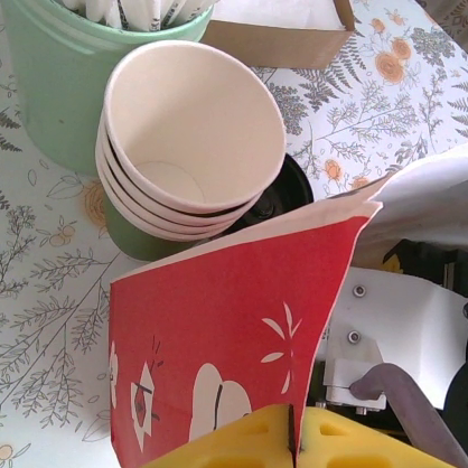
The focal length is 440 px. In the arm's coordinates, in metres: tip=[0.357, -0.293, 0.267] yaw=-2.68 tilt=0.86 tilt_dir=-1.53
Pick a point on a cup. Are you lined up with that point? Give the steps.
Cup: pixel (194, 123)
Where the gripper would land if lowered straight down: (143, 417)
Error right in the image ≈ 0.000 m
Error up in the image ≈ 0.171 m
Image right, in the arm's axes = (cos(yaw), sin(yaw)) = (cos(-2.68), sin(-2.68)) = (-0.895, -0.445)
Image up, in the arm's axes = (-sin(yaw), cos(yaw)) = (0.445, -0.895)
Move = error right · image right + error up · image up = 0.000 · (-0.895, -0.445) + 0.171 · (0.445, -0.895) = (0.076, -0.153) m
Target = tip + move = (0.357, -0.293) + (0.076, -0.153) = (0.433, -0.446) m
Length of the move = √(0.076² + (-0.153)²) = 0.171 m
Lined up (within 0.02 m)? 0.171 ≥ 0.02, so no
